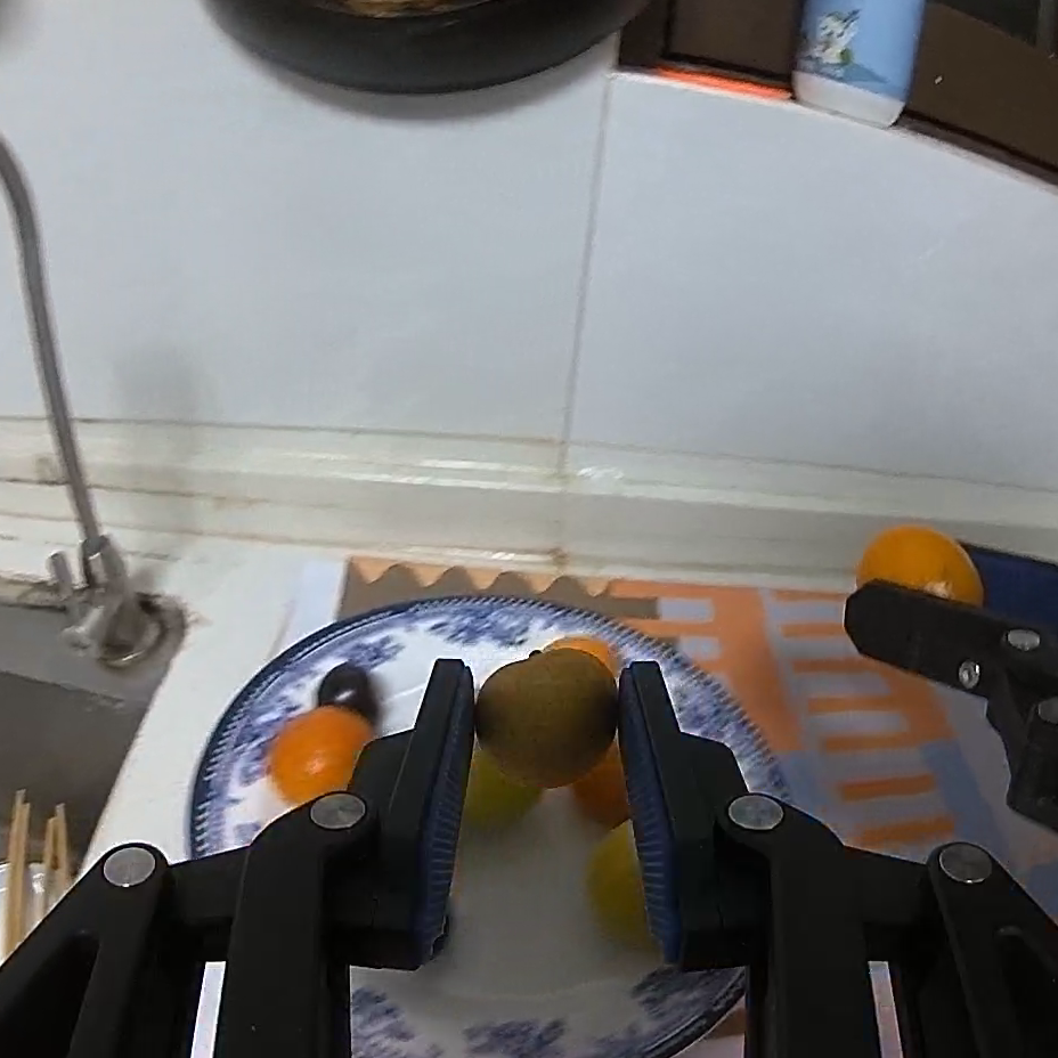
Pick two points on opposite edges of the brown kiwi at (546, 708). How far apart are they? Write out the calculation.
True size ≈ 2.4 cm
Endpoints: (546, 650), (546, 787)
Size in pixels = 787 - 650 = 137 px
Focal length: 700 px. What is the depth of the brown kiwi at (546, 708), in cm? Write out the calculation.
Distance = focal length · true size / size in pixels = 700 · 2.4 / 137 = 12.3 cm
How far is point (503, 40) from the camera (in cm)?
22.7
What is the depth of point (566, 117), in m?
0.27
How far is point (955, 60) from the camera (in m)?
0.30
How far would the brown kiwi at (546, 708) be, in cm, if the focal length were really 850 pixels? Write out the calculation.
Distance = focal length · true size / size in pixels = 850 · 2.4 / 137 = 14.9 cm
